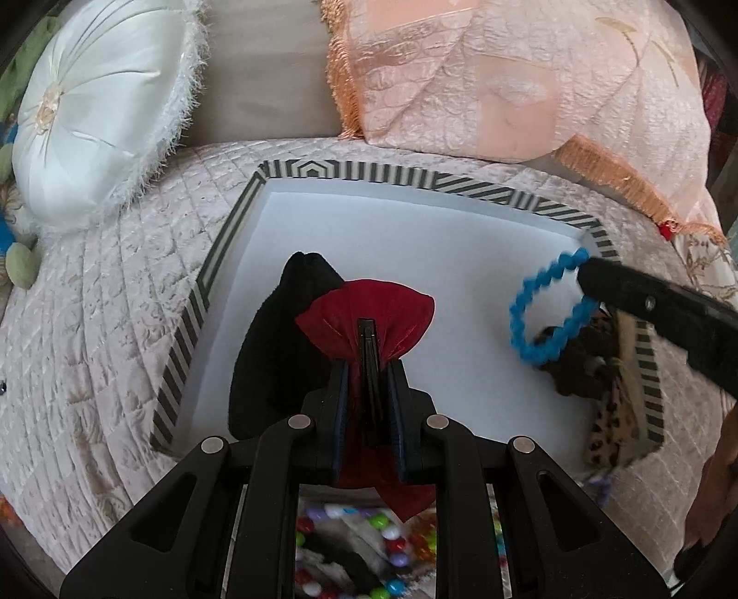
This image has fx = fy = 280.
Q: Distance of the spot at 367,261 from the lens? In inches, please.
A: About 7.9 in.
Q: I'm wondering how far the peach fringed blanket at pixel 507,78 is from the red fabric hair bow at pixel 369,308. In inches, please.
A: Around 12.4 in, point to point.
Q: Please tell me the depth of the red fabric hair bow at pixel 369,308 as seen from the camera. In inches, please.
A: Roughly 5.1 in.
